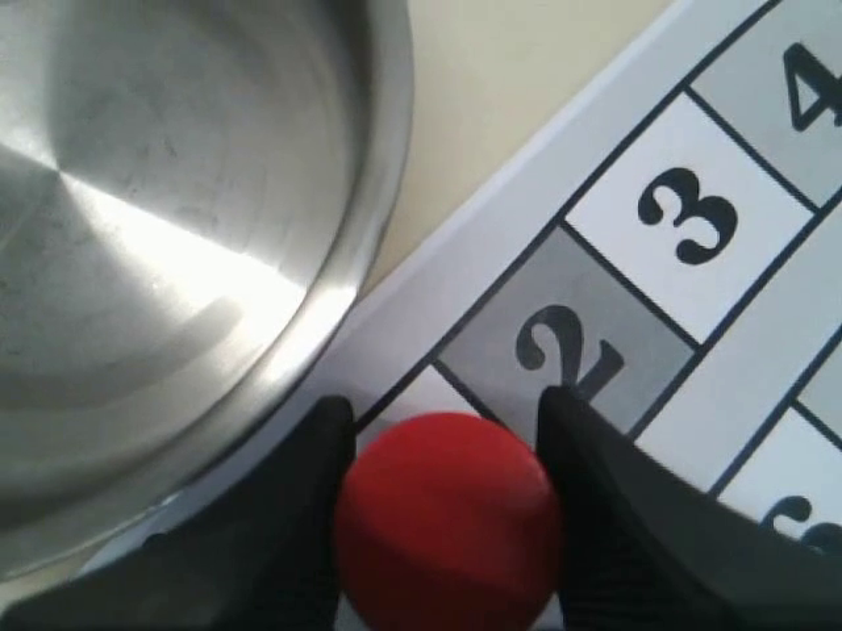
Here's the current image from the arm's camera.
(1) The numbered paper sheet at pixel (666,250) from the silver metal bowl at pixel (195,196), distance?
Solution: The distance is about 115 millimetres.
